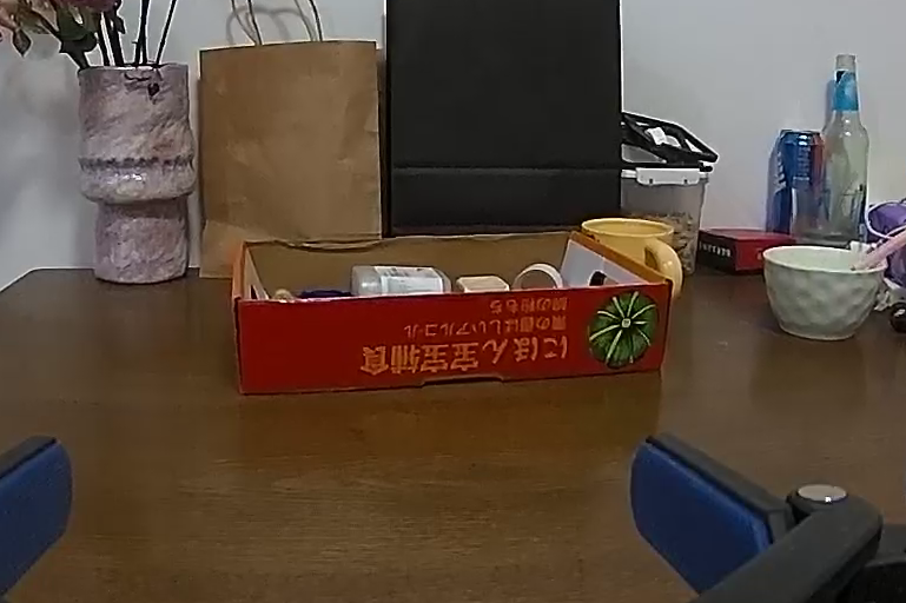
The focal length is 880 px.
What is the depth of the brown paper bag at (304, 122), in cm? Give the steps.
Actual size ≈ 21.0 cm
Opposite edges: (199, 124), (378, 122)
Size in the image = sqrt((378 - 199)^2 + (124 - 122)^2) = 179 px
Distance from the camera = focal length * actual size / size in the image = 880 * 21.0 / 179 = 103.2 cm
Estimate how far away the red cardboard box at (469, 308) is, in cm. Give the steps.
Actual size ≈ 32.7 cm
Opposite edges: (235, 319), (671, 300)
Size in the image = sqrt((671 - 235)^2 + (319 - 300)^2) = 436 px
Distance from the camera = focal length * actual size / size in the image = 880 * 32.7 / 436 = 66.0 cm
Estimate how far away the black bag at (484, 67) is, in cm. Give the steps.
Actual size ≈ 25.7 cm
Opposite edges: (385, 67), (620, 67)
Size in the image = 620 - 385 = 235 px
Distance from the camera = focal length * actual size / size in the image = 880 * 25.7 / 235 = 96.2 cm
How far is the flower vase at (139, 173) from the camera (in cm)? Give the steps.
Actual size ≈ 12.6 cm
Opposite edges: (81, 176), (194, 172)
Size in the image = sqrt((194 - 81)^2 + (176 - 172)^2) = 113 px
Distance from the camera = focal length * actual size / size in the image = 880 * 12.6 / 113 = 98.1 cm
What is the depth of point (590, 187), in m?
0.938
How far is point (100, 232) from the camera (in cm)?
96.6
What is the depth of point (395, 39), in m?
0.925
